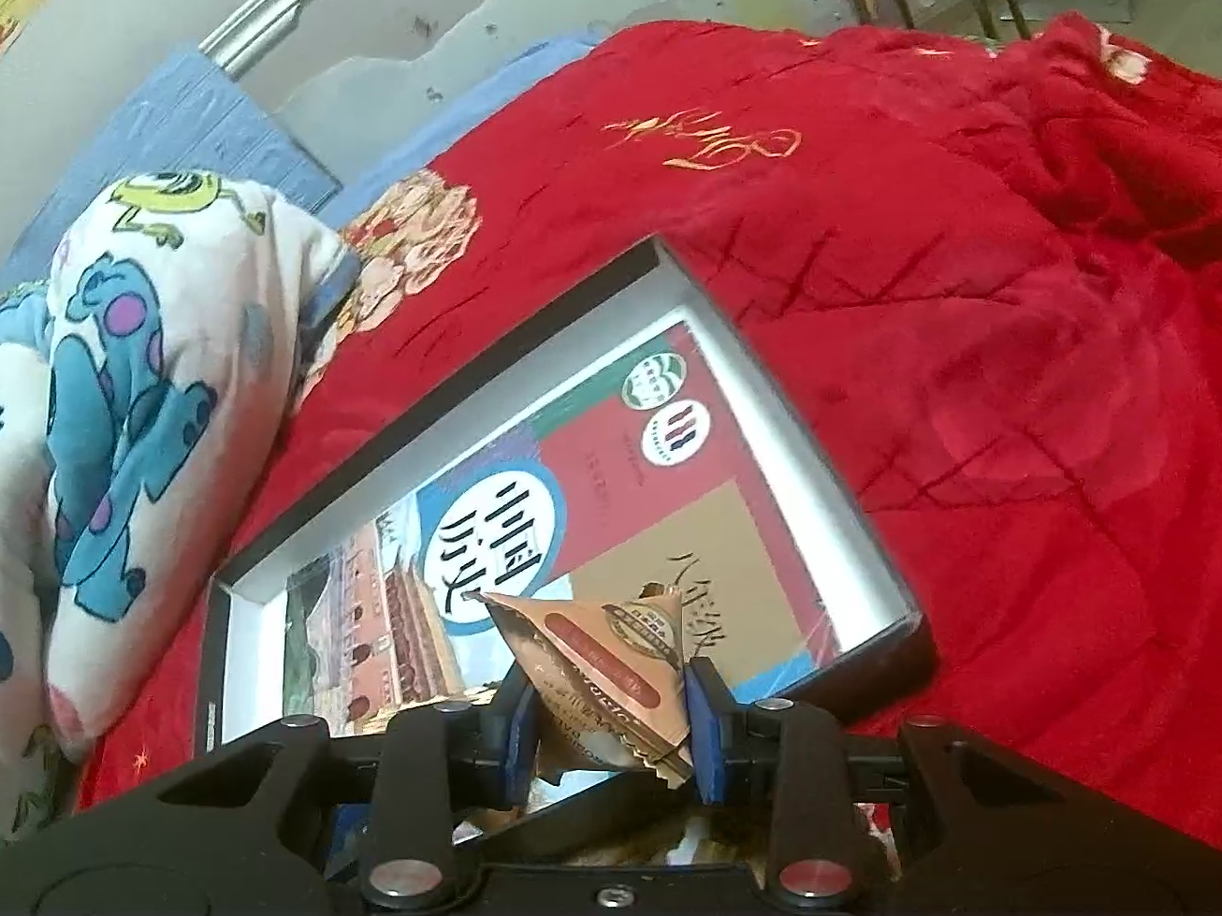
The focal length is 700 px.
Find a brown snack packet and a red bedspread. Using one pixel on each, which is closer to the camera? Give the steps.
Brown snack packet: at (604, 666), depth ~ 12.6 cm
Red bedspread: at (1051, 290), depth ~ 21.2 cm
Depths: 12.6 < 21.2
Closer: brown snack packet
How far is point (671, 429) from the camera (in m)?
0.274
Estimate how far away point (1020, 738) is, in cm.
15.1
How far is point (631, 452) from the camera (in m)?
0.281
